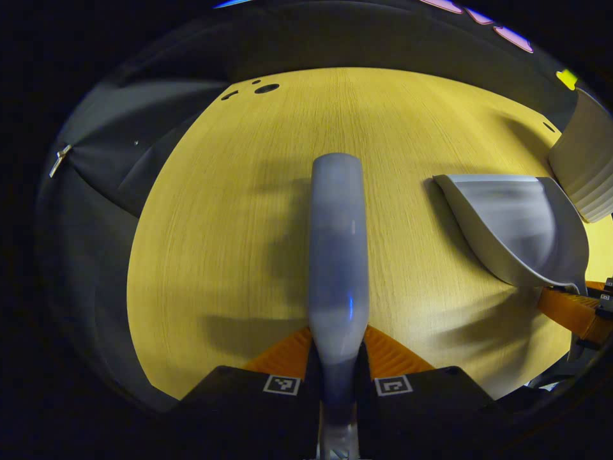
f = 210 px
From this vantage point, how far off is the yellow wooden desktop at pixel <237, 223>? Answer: Approximately 20 cm.
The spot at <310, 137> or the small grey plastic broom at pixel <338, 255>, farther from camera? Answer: The spot at <310, 137>.
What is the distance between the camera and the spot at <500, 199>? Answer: Approximately 14 cm.
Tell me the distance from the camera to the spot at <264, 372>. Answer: Approximately 7 cm.
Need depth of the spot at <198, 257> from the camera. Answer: Approximately 19 cm.
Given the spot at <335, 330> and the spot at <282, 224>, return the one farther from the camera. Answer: The spot at <282, 224>.
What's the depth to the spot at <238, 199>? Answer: Approximately 21 cm.
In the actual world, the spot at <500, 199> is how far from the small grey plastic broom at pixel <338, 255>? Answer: Approximately 20 cm.
